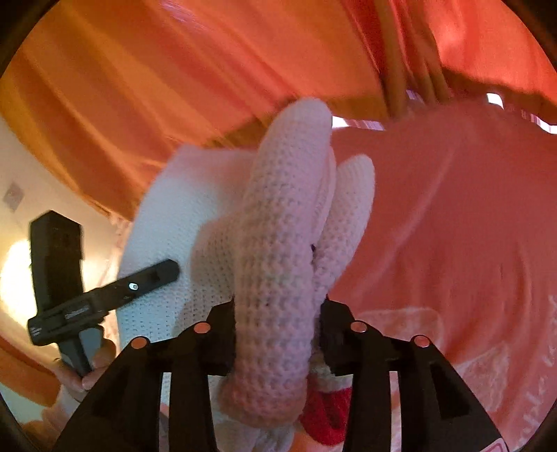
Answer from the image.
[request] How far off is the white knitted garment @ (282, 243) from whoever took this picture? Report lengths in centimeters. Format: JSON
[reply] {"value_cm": 8}
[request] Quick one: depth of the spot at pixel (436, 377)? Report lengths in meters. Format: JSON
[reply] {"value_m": 0.05}
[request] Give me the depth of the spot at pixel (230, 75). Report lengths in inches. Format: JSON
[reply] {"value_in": 13}
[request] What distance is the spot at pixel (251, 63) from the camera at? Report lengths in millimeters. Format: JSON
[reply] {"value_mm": 311}
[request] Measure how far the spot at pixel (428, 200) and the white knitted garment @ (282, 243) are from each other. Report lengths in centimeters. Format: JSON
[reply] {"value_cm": 27}
